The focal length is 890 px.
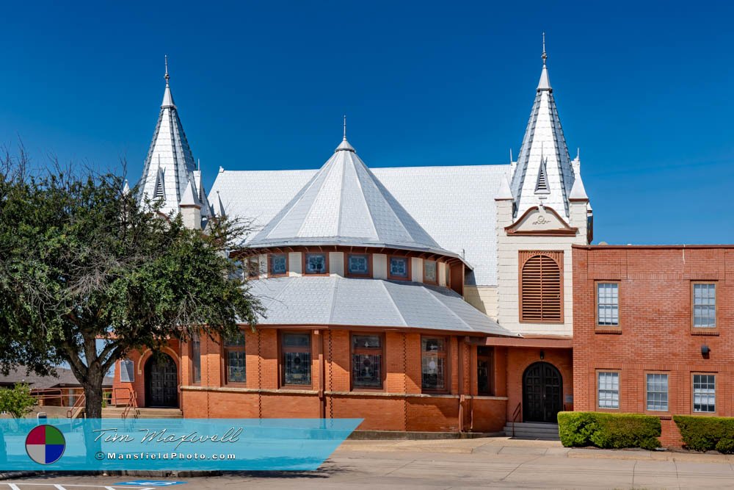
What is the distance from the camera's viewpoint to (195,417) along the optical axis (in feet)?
111

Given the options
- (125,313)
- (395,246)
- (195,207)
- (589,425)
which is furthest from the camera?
(195,207)

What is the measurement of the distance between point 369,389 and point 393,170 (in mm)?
16972

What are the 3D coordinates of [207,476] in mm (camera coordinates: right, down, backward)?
(-3875, 5612, -21531)

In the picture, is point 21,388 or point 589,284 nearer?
point 589,284

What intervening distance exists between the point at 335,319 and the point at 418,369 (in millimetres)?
3586

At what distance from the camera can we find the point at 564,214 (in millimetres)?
39031

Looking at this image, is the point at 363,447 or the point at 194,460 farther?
the point at 363,447

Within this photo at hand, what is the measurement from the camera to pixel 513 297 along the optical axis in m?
37.8

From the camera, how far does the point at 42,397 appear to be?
1770 inches

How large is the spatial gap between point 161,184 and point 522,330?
1974 cm

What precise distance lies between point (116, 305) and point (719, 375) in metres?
20.1

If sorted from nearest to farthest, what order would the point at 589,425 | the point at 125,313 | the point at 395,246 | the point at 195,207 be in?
1. the point at 125,313
2. the point at 589,425
3. the point at 395,246
4. the point at 195,207

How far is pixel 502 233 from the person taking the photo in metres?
38.4

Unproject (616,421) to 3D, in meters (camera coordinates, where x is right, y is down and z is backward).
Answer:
(8.14, 5.73, -28.88)

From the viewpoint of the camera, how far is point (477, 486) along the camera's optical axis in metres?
20.1

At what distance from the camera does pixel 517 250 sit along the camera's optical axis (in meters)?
38.1

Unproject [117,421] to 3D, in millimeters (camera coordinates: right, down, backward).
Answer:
(-8932, 6314, -31797)

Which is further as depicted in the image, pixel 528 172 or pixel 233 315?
pixel 528 172

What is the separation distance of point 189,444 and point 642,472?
12.4m

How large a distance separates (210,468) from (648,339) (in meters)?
16.3

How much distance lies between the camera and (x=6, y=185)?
2197 centimetres

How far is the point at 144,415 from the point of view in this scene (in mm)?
36812
